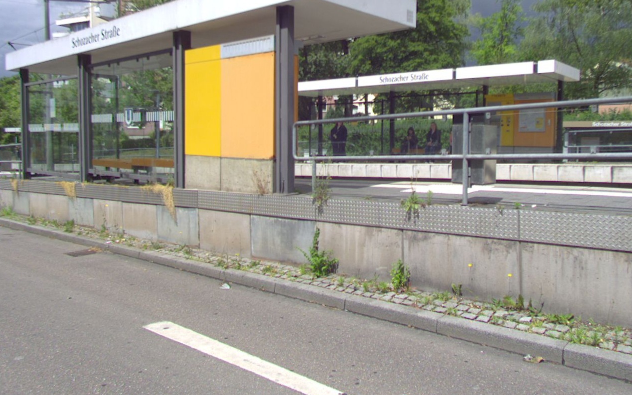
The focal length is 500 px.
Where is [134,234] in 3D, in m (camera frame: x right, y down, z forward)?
(-3.15, 0.62, 8.87)

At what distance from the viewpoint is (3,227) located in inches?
470

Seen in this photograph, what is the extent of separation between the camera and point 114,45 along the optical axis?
8906 millimetres

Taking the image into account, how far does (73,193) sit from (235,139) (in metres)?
5.33

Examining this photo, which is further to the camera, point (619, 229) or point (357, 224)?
point (357, 224)

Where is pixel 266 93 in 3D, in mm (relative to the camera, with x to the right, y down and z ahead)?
(-633, -1302, 6367)

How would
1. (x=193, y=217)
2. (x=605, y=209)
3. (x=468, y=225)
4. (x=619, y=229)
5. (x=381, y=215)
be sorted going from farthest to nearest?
(x=193, y=217) > (x=381, y=215) > (x=468, y=225) > (x=605, y=209) > (x=619, y=229)

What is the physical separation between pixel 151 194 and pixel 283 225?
3.13 metres

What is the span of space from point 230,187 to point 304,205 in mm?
1461

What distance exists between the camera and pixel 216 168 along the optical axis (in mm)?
7198

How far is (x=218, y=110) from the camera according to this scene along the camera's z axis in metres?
7.04

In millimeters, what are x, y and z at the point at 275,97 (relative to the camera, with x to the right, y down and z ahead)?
(-513, -1233, 6287)

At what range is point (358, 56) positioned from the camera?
3535 cm

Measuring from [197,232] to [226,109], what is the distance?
1.87 m

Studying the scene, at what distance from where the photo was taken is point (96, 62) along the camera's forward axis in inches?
435

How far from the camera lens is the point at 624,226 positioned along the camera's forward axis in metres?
3.70

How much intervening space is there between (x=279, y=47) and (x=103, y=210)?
5.38 metres

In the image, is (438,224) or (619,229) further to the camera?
(438,224)

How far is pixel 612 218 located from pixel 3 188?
14.7 metres

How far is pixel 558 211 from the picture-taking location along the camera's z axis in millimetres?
4050

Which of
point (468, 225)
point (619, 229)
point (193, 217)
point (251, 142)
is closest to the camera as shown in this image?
point (619, 229)

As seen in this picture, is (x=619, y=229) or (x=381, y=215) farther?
(x=381, y=215)

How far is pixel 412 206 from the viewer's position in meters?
4.93
